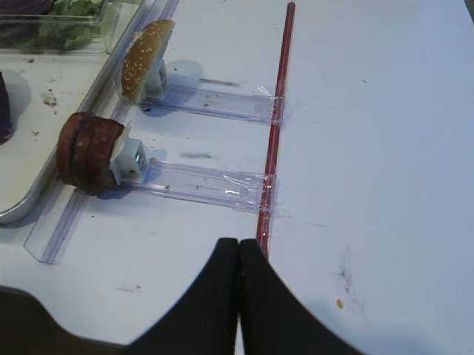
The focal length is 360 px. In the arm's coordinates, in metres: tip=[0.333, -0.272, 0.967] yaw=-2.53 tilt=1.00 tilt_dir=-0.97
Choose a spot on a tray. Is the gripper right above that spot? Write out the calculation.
Tray: at (29, 188)
Going straight down, the gripper lands at: (233, 354)
Offset right in the picture ≈ -0.168 m
Offset up in the picture ≈ 0.116 m
Picture right, in the arm's axes = (cos(yaw), sin(yaw)) = (cos(-2.53), sin(-2.53)) = (-0.819, -0.574)
Picture up, in the arm's axes = (-sin(yaw), cos(yaw)) = (0.574, -0.819)
Move = offset right × picture right + offset up × picture up = -0.168 × (-0.819, -0.574) + 0.116 × (0.574, -0.819) = (0.204, 0.001) m
Goal = tip + move = (0.333, -0.272) + (0.204, 0.001) = (0.537, -0.271) m
Distance to move = √(0.204² + 0.001²) = 0.204 m
Lined up (within 0.02 m)? 0.204 ≥ 0.02, so no
